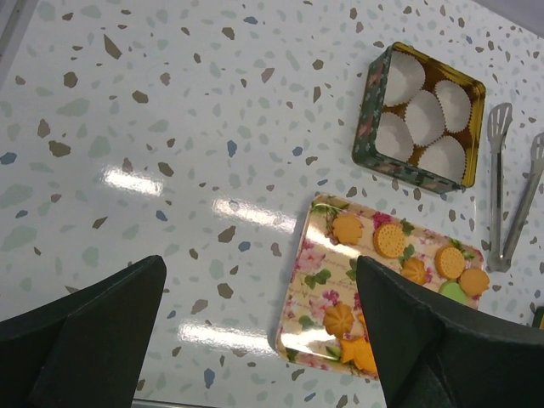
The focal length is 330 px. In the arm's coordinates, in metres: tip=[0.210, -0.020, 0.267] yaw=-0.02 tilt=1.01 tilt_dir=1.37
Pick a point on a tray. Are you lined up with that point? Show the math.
Tray: at (324, 272)
Going straight down, the gripper lands at: (207, 256)
Error right in the picture ~ 0.149 m
Error up in the picture ~ -0.020 m
Picture right, in the arm's axes = (cos(yaw), sin(yaw)) = (cos(-0.02), sin(-0.02)) = (1.000, -0.020)
Picture up, in the arm's axes = (-sin(yaw), cos(yaw)) = (0.020, 1.000)
Move = error right * picture right + error up * picture up = 0.149 * (1.000, -0.020) + (-0.020) * (0.020, 1.000) = (0.149, -0.023) m
New position = tip + move = (0.210, -0.020) + (0.149, -0.023) = (0.359, -0.043) m
Length of the move = sqrt(0.149**2 + (-0.023)**2) = 0.151 m
Lined up (within 0.02 m)? 0.151 >= 0.02, so no
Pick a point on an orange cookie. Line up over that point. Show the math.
Orange cookie: at (388, 240)
Going straight down, the gripper lands at: (207, 256)
Error right in the picture ~ 0.241 m
Error up in the picture ~ 0.023 m
Picture right, in the arm's axes = (cos(yaw), sin(yaw)) = (cos(-0.02), sin(-0.02)) = (1.000, -0.020)
Picture up, in the arm's axes = (-sin(yaw), cos(yaw)) = (0.020, 1.000)
Move = error right * picture right + error up * picture up = 0.241 * (1.000, -0.020) + 0.023 * (0.020, 1.000) = (0.241, 0.018) m
New position = tip + move = (0.210, -0.020) + (0.241, 0.018) = (0.451, -0.002) m
Length of the move = sqrt(0.241**2 + 0.018**2) = 0.242 m
Lined up before moving (within 0.02 m)? 0.242 >= 0.02, so no
